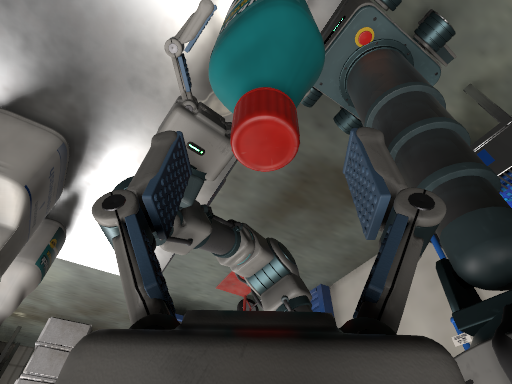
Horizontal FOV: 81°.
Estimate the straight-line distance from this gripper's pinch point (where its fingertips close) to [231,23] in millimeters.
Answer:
138

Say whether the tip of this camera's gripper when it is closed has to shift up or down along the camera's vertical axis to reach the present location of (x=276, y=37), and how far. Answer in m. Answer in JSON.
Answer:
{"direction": "up", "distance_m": 0.079}

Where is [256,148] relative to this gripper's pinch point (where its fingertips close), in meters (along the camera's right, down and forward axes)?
(-0.004, -0.008, 0.012)

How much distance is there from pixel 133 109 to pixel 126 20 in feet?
0.382

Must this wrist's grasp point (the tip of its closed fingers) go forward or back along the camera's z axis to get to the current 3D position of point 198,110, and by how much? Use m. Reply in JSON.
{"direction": "forward", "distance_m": 0.147}

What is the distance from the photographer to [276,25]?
0.600 feet

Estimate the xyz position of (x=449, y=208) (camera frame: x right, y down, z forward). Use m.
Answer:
(0.274, 0.023, 0.422)

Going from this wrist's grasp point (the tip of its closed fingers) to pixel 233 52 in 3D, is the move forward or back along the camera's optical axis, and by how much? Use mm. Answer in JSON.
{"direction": "forward", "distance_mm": 57}

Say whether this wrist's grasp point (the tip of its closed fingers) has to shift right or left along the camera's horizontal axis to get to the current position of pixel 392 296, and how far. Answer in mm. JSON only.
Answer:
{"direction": "right", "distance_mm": 31}

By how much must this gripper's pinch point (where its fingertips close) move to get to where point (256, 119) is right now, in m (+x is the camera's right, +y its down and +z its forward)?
(-0.004, -0.019, 0.001)

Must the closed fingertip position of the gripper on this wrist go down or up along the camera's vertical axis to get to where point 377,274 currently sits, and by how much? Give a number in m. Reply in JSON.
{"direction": "down", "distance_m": 0.036}

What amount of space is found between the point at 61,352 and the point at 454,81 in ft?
11.680

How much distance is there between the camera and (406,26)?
109.5cm

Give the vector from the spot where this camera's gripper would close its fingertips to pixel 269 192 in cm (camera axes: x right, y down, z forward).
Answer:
(7.2, 1.7, 154.6)

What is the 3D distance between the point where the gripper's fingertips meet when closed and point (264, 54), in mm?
76

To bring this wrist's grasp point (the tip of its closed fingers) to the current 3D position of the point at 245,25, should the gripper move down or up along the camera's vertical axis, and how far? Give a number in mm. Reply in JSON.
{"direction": "up", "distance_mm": 95}

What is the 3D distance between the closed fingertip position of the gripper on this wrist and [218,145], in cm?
16.0

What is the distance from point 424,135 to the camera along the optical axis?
0.513 meters

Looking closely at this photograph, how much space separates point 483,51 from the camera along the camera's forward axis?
1146 mm

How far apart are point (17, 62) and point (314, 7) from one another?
0.381 m
